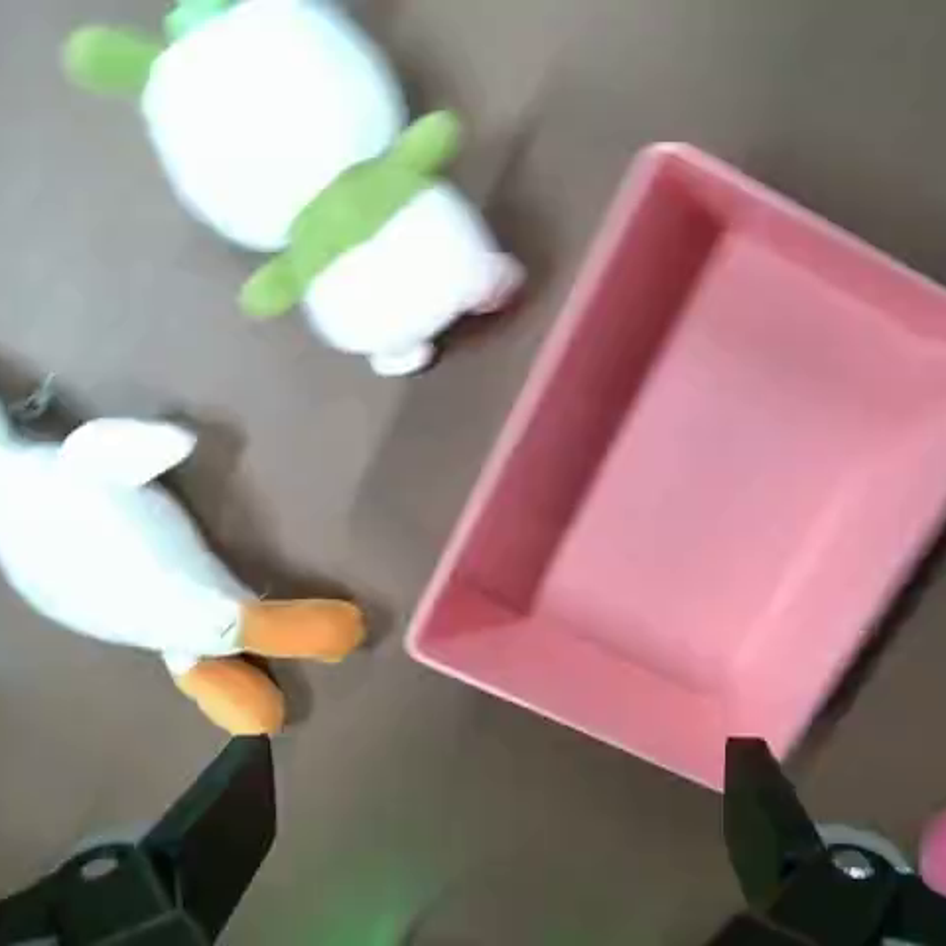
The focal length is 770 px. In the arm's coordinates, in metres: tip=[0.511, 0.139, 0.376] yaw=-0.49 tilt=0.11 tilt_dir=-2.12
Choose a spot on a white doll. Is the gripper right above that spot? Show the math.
White doll: at (95, 546)
Spot straight below the gripper: (538, 437)
Gap right in the image ≈ -0.272 m
Gap up in the image ≈ -0.059 m
Image right, in the arm's axes = (cos(yaw), sin(yaw)) = (cos(-0.49), sin(-0.49)) = (0.882, -0.471)
Image up, in the arm's axes = (-sin(yaw), cos(yaw)) = (0.471, 0.882)
Move = gap right × image right + gap up × image up = -0.272 × (0.882, -0.471) + (-0.059) × (0.471, 0.882) = (-0.268, 0.076) m
New position = tip + move = (0.511, 0.139) + (-0.268, 0.076) = (0.243, 0.215) m
Distance to move = √((-0.268)² + 0.076²) = 0.279 m
Lined up (within 0.02 m)? 0.279 ≥ 0.02, so no
